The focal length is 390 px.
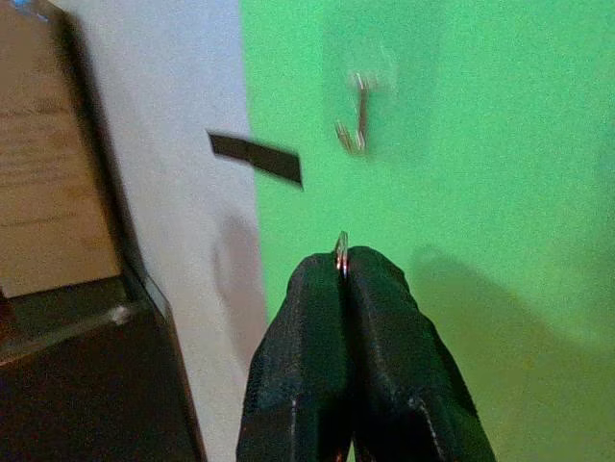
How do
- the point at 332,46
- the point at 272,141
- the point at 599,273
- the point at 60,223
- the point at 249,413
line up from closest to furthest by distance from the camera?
the point at 249,413 → the point at 599,273 → the point at 332,46 → the point at 272,141 → the point at 60,223

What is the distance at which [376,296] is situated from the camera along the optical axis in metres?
0.07

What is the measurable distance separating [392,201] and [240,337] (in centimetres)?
25.5

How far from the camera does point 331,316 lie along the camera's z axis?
2.72 inches

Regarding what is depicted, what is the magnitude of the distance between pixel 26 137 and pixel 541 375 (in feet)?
2.05

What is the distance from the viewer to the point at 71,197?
1.843 ft

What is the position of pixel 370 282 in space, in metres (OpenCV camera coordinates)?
(0.013, 0.012, 0.081)

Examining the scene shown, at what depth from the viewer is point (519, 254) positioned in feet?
0.33

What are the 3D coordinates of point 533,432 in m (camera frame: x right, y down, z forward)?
(0.065, 0.059, 0.112)

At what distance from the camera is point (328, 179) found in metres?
0.16

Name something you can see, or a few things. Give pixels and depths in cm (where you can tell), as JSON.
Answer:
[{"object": "thin metal key ring", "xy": [339, 249]}, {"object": "small metal hook", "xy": [361, 117], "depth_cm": 13.5}]

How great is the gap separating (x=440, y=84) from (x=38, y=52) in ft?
1.89

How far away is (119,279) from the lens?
2.062ft

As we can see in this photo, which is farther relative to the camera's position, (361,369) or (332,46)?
(332,46)

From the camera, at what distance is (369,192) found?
0.14 meters

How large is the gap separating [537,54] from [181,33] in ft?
0.79

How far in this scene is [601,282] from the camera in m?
0.09
